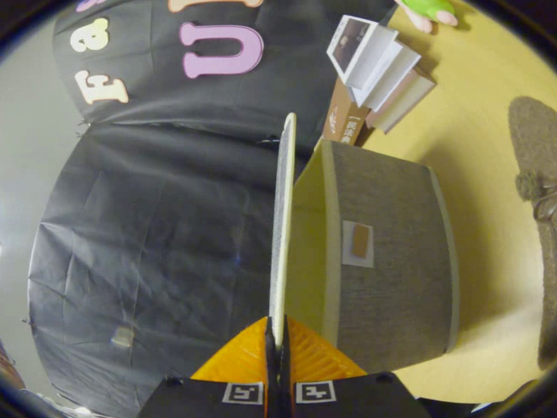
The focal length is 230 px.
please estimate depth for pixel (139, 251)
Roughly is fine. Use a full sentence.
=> Pixel (139, 251) has a depth from the camera of 75 centimeters.
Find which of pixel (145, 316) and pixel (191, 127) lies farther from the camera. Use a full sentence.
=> Comparing how far pixel (145, 316) and pixel (191, 127) are from the camera, the farther is pixel (191, 127).
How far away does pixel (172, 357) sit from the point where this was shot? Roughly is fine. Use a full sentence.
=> The depth of pixel (172, 357) is 60 centimeters.
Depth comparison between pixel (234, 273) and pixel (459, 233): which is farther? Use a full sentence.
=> As for pixel (234, 273) and pixel (459, 233), the farther away is pixel (234, 273).
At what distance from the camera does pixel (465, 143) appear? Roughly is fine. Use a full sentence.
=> By my estimate, pixel (465, 143) is 21 centimeters from the camera.
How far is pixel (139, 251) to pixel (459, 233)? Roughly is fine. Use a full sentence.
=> A string stretched from pixel (139, 251) to pixel (459, 233) would measure 94 centimeters.
